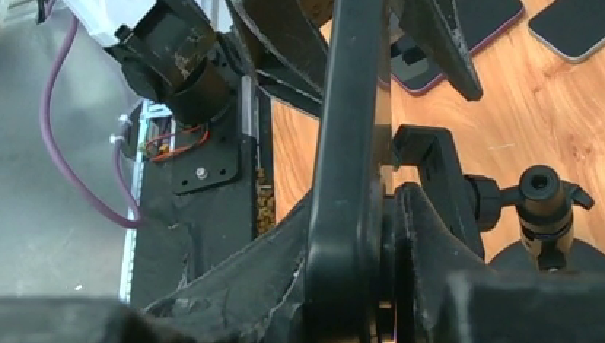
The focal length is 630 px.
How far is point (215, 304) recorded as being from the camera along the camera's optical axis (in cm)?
7.8

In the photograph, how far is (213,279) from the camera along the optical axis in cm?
8.7

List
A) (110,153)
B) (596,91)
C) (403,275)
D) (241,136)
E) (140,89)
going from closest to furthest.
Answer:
(403,275), (596,91), (140,89), (241,136), (110,153)

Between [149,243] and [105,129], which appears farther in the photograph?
[105,129]

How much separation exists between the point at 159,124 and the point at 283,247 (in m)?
0.610

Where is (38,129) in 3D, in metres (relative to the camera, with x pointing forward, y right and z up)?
(0.765, -0.298, 0.051)

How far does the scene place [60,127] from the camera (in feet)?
2.478

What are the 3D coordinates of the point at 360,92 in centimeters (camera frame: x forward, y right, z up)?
(9.4, 0.9, 1.2)

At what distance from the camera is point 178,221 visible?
61.7 cm

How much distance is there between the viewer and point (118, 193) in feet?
2.196

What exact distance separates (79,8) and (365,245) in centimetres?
50.7

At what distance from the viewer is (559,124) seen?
516 mm

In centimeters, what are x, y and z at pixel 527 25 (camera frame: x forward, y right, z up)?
(57.4, 21.8, 14.1)

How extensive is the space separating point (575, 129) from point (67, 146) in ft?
1.767

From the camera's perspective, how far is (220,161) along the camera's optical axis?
2.055 ft

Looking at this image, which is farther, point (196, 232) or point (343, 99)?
point (196, 232)

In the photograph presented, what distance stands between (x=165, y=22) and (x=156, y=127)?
159 millimetres

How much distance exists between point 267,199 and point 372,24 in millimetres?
506

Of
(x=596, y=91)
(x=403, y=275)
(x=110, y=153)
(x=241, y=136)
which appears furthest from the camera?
(x=110, y=153)

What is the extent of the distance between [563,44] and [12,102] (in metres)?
0.646

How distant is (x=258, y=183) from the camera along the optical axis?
0.613m

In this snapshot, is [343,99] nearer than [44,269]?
Yes

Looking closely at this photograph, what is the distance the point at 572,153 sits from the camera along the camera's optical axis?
49.9cm
